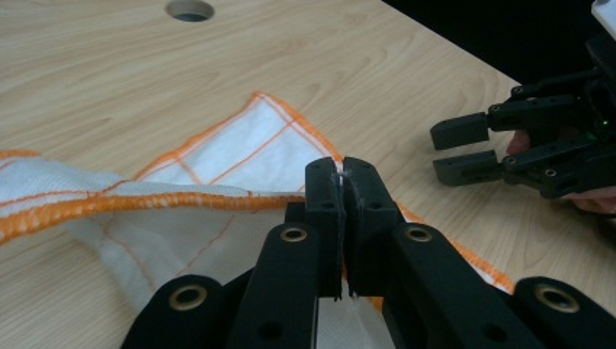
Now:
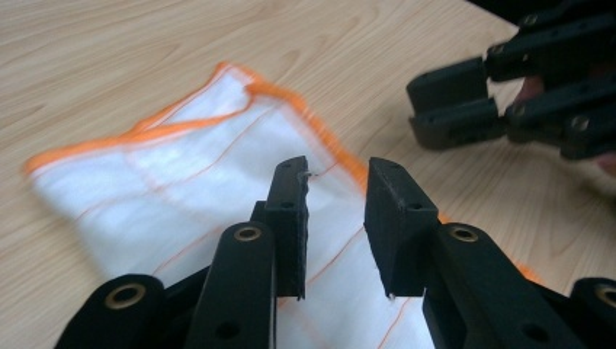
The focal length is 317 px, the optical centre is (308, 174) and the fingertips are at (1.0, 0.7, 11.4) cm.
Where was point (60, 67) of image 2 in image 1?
[121, 87]
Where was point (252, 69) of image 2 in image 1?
[281, 98]
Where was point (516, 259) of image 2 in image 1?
[496, 268]
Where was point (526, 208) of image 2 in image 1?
[507, 228]
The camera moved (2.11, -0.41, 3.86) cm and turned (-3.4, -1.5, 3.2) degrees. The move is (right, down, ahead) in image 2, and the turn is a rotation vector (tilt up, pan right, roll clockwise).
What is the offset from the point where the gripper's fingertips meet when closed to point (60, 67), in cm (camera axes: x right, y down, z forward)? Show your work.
Same point in image 1: (121, 87)
Lens distortion: small
With the camera's turn undone = (121, 87) rotated by (3.4, 1.5, -3.2) degrees = (124, 78)
Shift in x = 124 − 60 = 64 px
Pixels from centre = 124 − 308 = -184 px
Depth = (focal length × move right − pixels from centre × move ahead) ÷ shift = (317 × 2.11 − (-184) × 3.86) ÷ 64 = (668.87 − (-710.24)) ÷ 64 = 1379.11 ÷ 64 = 21.5 cm
Right of the camera ≈ -17.0 cm
Down from the camera ≈ -7.4 cm
From the fingertips = (right, down, depth) − fingertips = (-17.0, -7.4, 21.5) − (1.0, 0.7, 11.4) = (-18.0, -8.1, 10.1) cm
Between the fingers? no
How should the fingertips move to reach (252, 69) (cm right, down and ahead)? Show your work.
Same point in image 1: (281, 98)
Lens distortion: small
With the camera's turn undone = (281, 98) rotated by (3.4, 1.5, -3.2) degrees = (284, 79)
Shift in x = 284 − 252 = 32 px
Pixels from centre = 284 − 308 = -24 px
Depth = (focal length × move right − pixels from centre × move ahead) ÷ shift = (317 × 2.11 − (-24) × 3.86) ÷ 32 = (668.87 − (-92.64)) ÷ 32 = 761.51 ÷ 32 = 23.8 cm
Right of the camera = (x − centre x) × depth ÷ focal length = (252 − 308) × 23.8 ÷ 317 = -4.2 cm
Down from the camera = (y − centre y) × depth ÷ focal length = (69 − 174) × 23.8 ÷ 317 = -7.9 cm
From the fingertips = (right, down, depth) − fingertips = (-4.2, -7.9, 23.8) − (1.0, 0.7, 11.4) = (-5.2, -8.6, 12.4) cm
Between the fingers? no
